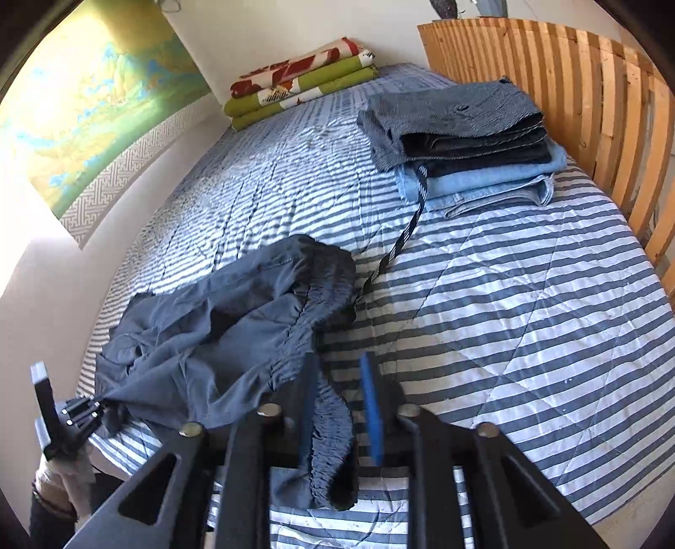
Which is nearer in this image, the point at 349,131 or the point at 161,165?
the point at 349,131

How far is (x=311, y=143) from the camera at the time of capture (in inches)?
22.29

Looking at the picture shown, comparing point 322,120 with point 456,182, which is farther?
point 322,120

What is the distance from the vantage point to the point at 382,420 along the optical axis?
0.239 feet

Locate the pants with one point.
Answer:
[220, 338]

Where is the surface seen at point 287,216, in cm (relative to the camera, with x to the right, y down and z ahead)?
(-8.1, -11.8, 40.6)

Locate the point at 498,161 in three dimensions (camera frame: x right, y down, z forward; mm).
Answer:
(182, -143, 222)

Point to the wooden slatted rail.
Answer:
(591,106)

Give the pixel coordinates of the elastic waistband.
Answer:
(333, 427)

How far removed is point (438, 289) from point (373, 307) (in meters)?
0.066

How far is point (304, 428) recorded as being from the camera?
0.072 metres

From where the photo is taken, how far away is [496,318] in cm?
19.8

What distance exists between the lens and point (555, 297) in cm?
17.9

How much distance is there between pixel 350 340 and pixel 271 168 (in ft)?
1.633

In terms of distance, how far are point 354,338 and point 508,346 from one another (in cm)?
14.3

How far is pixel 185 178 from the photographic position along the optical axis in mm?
1027

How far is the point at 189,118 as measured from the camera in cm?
102.6

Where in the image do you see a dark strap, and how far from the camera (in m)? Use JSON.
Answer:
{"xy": [401, 245], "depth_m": 0.281}

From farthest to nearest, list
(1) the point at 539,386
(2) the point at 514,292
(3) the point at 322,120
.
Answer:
1. (3) the point at 322,120
2. (2) the point at 514,292
3. (1) the point at 539,386

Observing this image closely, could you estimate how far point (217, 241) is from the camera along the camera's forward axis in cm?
46.0

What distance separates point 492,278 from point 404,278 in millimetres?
91
